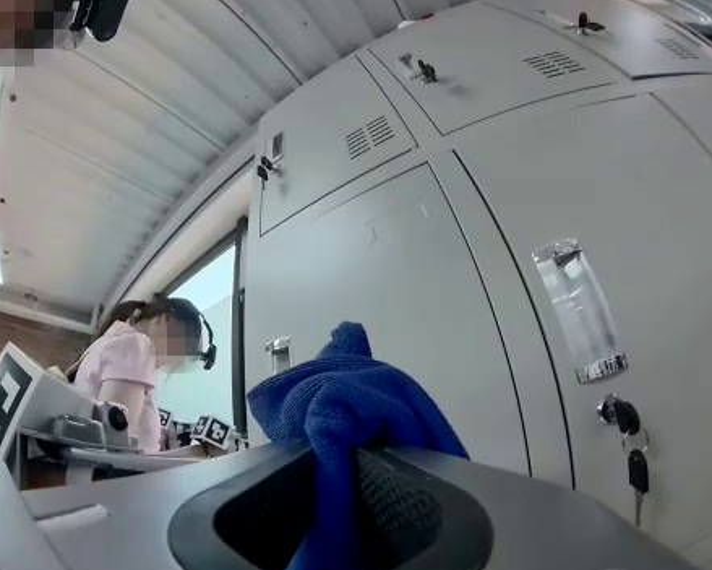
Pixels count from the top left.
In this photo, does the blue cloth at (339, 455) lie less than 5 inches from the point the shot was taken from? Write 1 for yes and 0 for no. 1
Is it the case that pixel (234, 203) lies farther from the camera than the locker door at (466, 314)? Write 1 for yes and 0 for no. 1
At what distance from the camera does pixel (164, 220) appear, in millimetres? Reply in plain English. Pixel (164, 220) lies at roughly 1798 millimetres from the camera.
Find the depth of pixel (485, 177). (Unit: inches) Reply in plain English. From the viewpoint of this photo, pixel (485, 177) is 8.8 inches away.
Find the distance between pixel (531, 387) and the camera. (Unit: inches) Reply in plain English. Pixel (531, 387) appears at a camera distance of 5.9 inches.
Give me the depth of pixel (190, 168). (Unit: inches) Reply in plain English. The depth of pixel (190, 168) is 61.8 inches.
